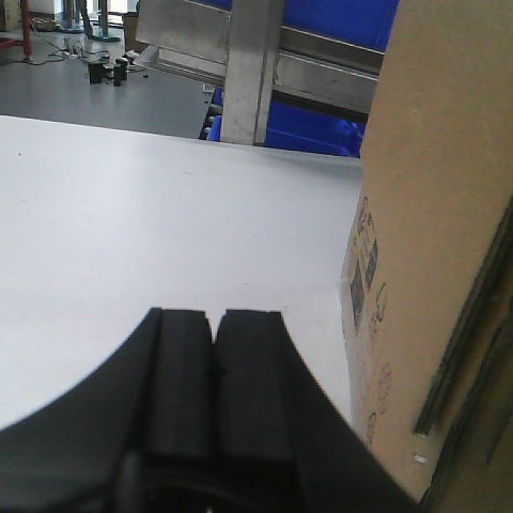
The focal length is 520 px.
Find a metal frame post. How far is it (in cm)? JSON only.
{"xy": [252, 64], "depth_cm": 70.1}
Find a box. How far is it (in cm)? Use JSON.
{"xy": [461, 214], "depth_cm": 16.5}
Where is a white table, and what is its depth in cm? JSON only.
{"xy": [88, 236], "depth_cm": 48.6}
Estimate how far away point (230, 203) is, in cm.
57.9
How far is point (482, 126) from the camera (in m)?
0.155
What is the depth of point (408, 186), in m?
0.235
